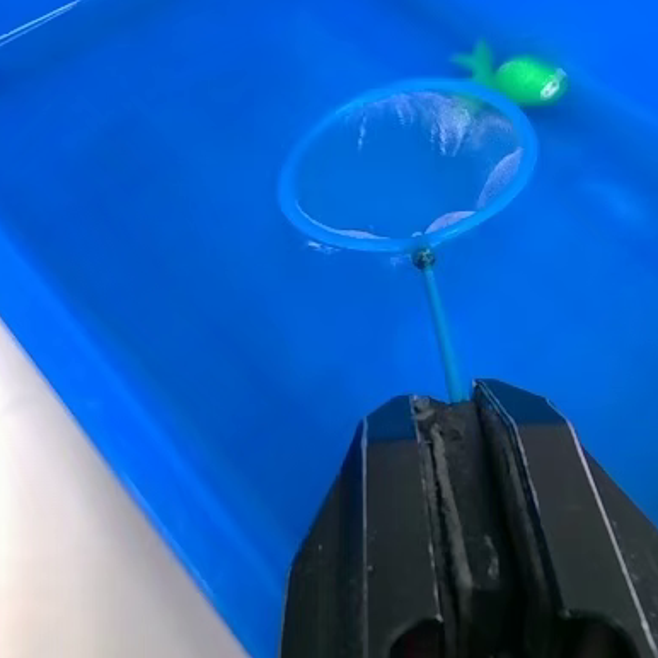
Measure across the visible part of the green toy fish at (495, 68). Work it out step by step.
Actual size: about 3.9 cm
Edges: (457, 54), (562, 95)
Apparent size = sqrt((562 - 457)^2 + (95 - 54)^2) = 113 px
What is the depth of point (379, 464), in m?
0.069
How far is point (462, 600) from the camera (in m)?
0.061
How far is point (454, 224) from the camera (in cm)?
16.5
